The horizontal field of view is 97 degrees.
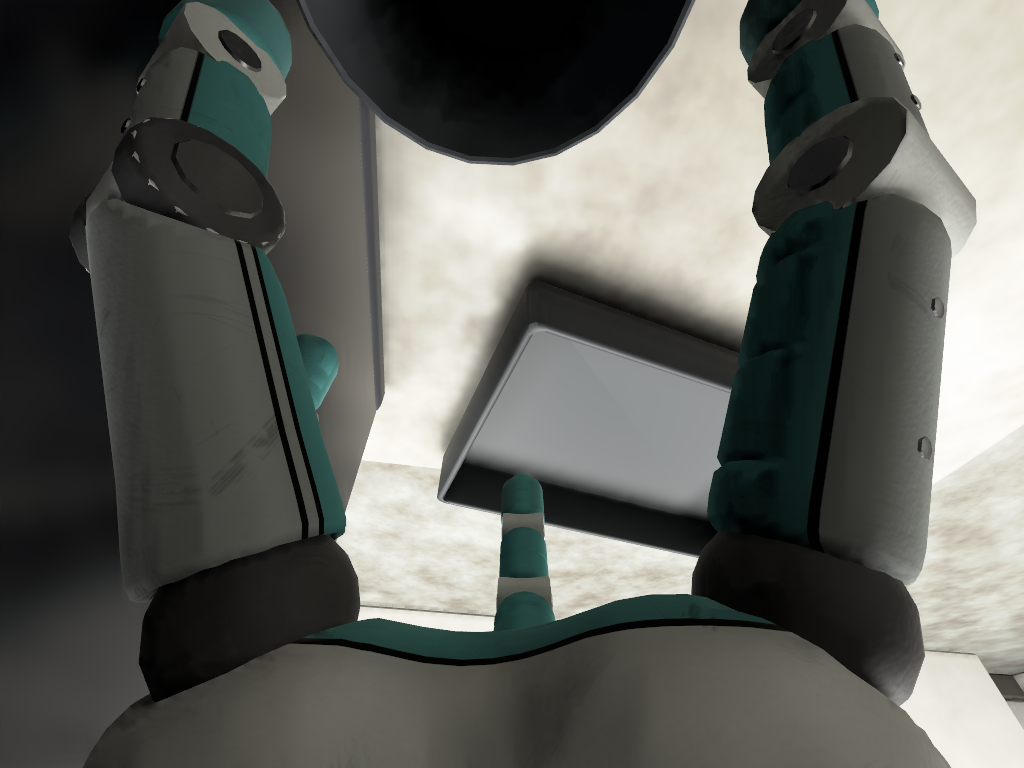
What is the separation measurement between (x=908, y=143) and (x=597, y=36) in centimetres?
16.0

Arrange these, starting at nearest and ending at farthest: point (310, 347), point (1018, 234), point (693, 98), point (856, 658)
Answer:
point (856, 658) → point (310, 347) → point (693, 98) → point (1018, 234)

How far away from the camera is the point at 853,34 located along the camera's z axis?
0.06m

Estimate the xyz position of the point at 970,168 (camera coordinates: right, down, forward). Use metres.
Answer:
(0.254, -0.119, 0.252)

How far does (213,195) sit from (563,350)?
29.7cm

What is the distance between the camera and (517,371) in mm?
357

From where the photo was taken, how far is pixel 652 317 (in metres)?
0.33

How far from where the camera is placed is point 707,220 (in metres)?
0.28

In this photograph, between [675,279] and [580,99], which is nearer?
[580,99]

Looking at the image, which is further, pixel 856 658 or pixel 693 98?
pixel 693 98

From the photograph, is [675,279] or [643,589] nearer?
[675,279]

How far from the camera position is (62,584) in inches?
2.99

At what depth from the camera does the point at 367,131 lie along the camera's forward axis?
22.3 cm

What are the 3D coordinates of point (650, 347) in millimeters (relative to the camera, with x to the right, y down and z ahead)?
(91, -24, 299)

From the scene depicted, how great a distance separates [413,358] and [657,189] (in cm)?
20.9

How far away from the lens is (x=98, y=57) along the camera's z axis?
69 millimetres

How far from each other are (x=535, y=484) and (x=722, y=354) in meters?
0.21

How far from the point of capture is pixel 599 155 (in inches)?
9.85

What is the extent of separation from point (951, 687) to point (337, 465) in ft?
16.63

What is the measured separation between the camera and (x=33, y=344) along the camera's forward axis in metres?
0.07

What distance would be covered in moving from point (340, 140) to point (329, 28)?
72mm

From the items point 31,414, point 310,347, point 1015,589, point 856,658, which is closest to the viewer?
point 856,658

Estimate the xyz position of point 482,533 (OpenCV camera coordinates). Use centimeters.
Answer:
(-15.2, 77.2, 234.8)
